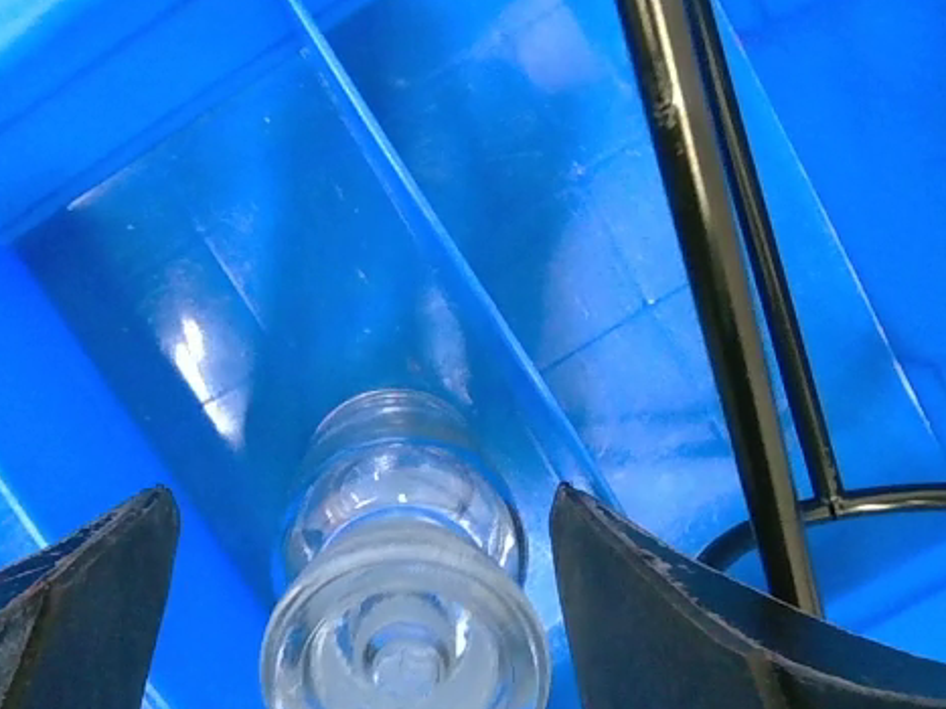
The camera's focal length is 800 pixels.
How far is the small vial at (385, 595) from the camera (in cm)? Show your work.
Physical size ≈ 3.3 cm
Edges: (288, 577), (539, 625)
Size in pixels = √((539 − 288)² + (625 − 577)²) = 256 px
Depth = focal length × physical size / size in pixels = 800 × 3.3 / 256 = 10.3 cm
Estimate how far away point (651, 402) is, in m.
0.184
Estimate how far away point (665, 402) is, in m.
0.184
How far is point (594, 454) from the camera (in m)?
0.187
